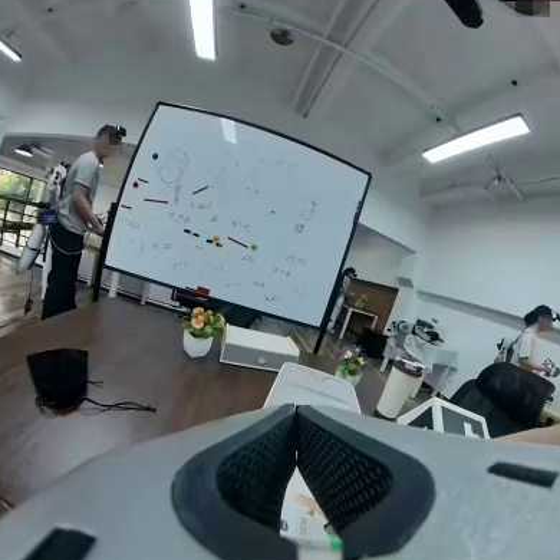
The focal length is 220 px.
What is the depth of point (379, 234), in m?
3.506
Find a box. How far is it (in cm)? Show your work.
Position in the image: (250, 349)
Edges: (223, 343), (298, 358)
Size in the image = √((298 - 223)² + (358 - 343)²) = 76 px
Real size ≈ 23.6 cm
Distance = focal length · real size / size in the image = 220 · 23.6 / 76 = 68.3 cm
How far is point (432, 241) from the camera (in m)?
3.432
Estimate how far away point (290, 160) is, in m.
0.940
